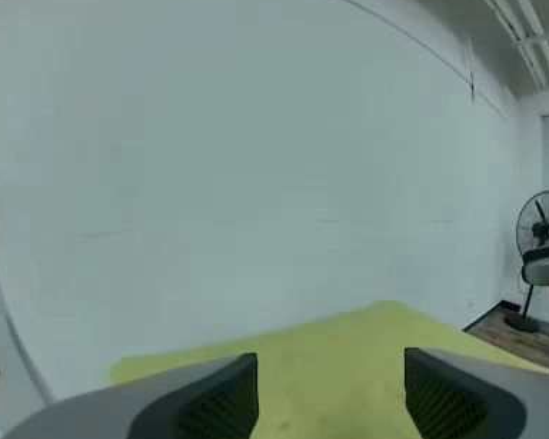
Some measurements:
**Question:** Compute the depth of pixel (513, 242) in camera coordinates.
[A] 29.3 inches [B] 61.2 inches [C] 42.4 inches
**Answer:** [B] 61.2 inches

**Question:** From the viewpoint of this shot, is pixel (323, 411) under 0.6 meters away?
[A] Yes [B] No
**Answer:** [A] Yes

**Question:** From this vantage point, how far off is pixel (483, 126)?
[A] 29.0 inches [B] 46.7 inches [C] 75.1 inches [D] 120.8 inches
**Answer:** [B] 46.7 inches

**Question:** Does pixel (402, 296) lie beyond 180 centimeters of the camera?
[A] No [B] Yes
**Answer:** [A] No

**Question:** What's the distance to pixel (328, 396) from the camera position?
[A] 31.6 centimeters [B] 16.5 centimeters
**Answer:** [A] 31.6 centimeters

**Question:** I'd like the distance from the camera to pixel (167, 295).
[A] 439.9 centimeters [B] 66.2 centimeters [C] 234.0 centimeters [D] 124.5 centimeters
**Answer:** [B] 66.2 centimeters

